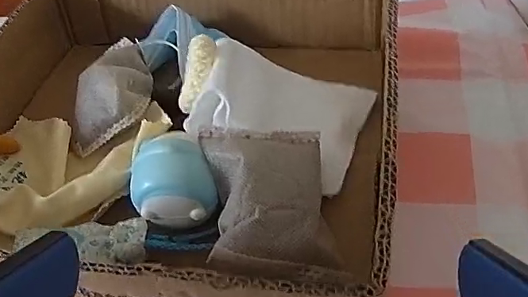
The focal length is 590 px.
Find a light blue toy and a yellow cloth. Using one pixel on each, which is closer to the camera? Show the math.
Light blue toy: at (168, 183), depth ≈ 27.1 cm
Yellow cloth: at (5, 187), depth ≈ 31.7 cm
Depths: 27.1 < 31.7
Closer to the camera: light blue toy
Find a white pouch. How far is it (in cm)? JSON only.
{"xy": [291, 108], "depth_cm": 34.0}
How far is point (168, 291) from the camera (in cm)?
20.4
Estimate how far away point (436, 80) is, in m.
0.40
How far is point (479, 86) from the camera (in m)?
0.39
